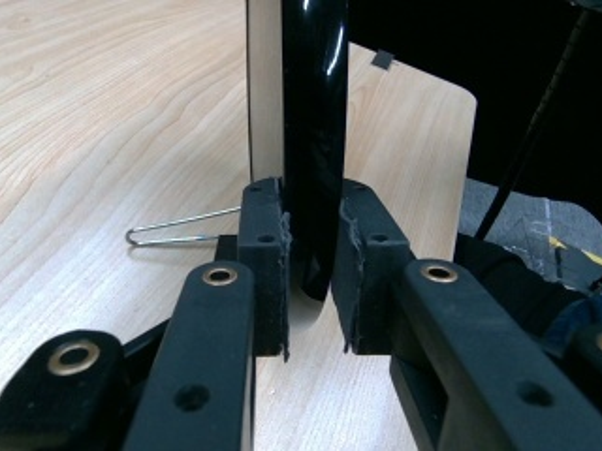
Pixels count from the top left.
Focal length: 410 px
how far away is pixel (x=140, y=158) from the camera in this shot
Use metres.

0.271 m

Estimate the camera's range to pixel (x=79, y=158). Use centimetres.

25.8 cm

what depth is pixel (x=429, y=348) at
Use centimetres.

6.7 cm

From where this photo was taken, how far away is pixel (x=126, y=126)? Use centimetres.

29.0 cm

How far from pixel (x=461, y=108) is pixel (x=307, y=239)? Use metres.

0.405 m

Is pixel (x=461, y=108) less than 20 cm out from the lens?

no

